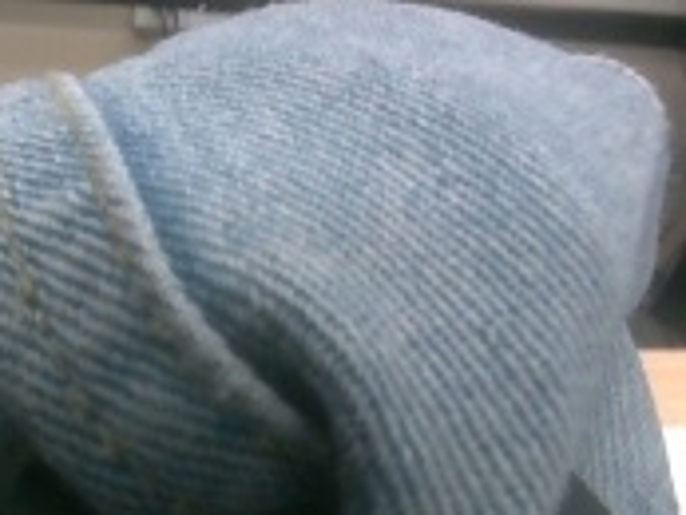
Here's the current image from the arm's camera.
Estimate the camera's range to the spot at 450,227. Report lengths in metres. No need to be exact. 0.07 m.
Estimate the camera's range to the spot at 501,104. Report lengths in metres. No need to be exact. 0.08 m.
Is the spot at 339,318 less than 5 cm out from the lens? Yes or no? No.
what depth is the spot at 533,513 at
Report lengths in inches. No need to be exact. 3 in.
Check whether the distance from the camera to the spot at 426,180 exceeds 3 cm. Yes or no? Yes.
